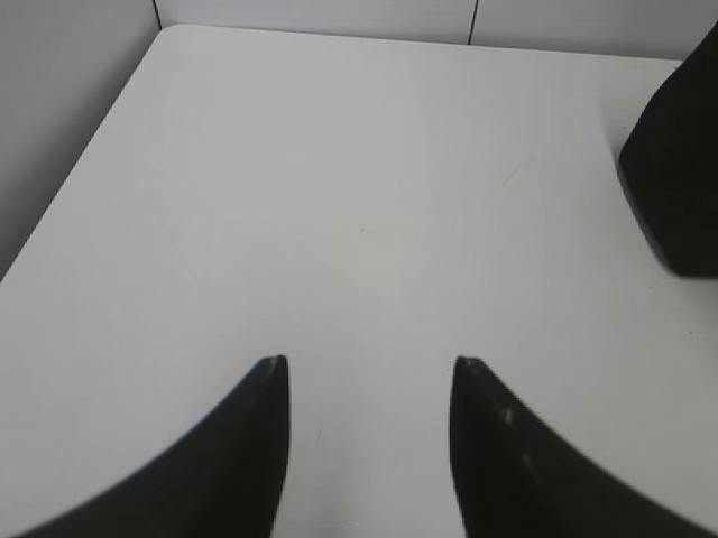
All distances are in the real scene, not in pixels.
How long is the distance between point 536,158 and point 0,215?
0.43m

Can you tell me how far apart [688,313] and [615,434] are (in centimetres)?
11.7

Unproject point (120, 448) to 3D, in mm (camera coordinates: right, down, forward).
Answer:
(-130, 105, 299)

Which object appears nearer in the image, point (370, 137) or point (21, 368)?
point (21, 368)

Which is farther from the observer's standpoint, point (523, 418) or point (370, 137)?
point (370, 137)

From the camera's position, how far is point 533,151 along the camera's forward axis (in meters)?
0.49

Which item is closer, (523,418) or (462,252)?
(523,418)

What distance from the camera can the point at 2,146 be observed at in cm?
41.2

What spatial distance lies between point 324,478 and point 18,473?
15.9cm

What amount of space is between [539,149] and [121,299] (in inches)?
14.29

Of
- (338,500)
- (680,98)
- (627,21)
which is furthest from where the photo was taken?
(627,21)

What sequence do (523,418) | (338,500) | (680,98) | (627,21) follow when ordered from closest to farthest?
(523,418) → (338,500) → (680,98) → (627,21)

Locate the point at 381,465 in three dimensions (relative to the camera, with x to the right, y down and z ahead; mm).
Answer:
(11, 113, 295)

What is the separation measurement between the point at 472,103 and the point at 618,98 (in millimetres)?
153

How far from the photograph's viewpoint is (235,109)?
19.93 inches

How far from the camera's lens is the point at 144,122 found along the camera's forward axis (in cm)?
48.3

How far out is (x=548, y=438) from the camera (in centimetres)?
7.9

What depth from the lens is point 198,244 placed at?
39.1 cm

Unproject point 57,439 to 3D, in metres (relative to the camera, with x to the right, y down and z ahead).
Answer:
(-0.164, 0.101, 0.300)

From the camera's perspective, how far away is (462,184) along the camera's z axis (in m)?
0.46

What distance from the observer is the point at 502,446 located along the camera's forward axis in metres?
0.08

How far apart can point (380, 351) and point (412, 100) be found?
288 mm

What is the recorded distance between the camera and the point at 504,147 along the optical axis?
1.618ft
